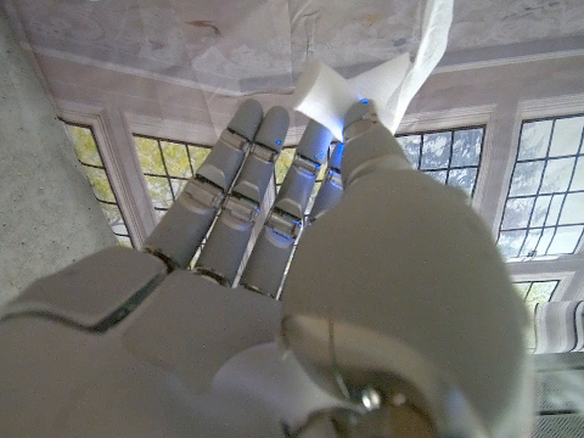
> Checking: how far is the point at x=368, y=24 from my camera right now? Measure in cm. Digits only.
48.0
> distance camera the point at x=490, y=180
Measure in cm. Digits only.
56.3
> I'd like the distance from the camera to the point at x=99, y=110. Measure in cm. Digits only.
49.8
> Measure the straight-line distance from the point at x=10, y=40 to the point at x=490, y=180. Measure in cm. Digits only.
100.6
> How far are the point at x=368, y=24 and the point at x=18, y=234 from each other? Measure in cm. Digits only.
75.0
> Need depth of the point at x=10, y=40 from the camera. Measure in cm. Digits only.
52.3
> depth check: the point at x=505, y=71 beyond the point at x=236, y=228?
Yes.
